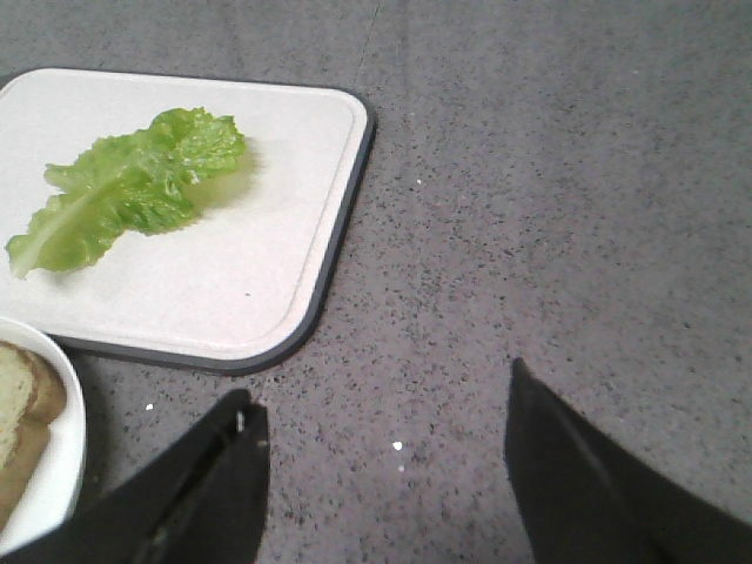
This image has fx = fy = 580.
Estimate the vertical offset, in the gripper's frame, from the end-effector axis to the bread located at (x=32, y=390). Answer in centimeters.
8.2 cm down
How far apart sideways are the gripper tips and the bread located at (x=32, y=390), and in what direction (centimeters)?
16.7 cm to the left
